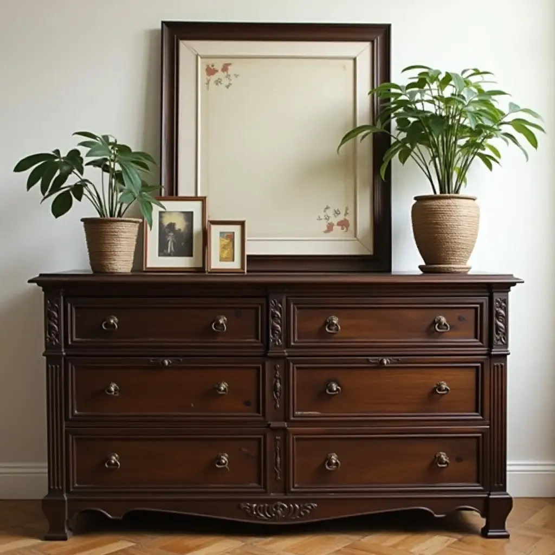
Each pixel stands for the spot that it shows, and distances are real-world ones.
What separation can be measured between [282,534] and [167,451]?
0.50m

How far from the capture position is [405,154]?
244 cm

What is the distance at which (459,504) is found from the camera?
2262 millimetres

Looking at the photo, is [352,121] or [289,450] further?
[352,121]

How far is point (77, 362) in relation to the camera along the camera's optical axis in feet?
7.37

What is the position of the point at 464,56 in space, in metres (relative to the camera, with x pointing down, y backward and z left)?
(-0.91, -2.70, -0.76)

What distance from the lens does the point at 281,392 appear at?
224 cm

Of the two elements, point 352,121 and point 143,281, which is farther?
point 352,121

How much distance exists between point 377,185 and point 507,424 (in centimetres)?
113

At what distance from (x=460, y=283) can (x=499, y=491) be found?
0.73 meters

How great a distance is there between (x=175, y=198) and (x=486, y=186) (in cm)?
127

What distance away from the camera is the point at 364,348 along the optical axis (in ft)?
7.36

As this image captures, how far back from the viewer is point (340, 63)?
8.75 ft

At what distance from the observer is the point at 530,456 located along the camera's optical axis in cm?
276

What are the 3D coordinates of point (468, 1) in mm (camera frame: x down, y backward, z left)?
(-1132, -2703, -781)

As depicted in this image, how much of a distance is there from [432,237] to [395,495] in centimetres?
92

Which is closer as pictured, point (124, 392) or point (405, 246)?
point (124, 392)

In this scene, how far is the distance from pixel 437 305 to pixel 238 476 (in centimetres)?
90

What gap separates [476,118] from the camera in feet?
7.59

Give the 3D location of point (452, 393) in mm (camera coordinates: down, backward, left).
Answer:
(398, -2268, -601)

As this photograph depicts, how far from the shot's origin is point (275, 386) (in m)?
2.24
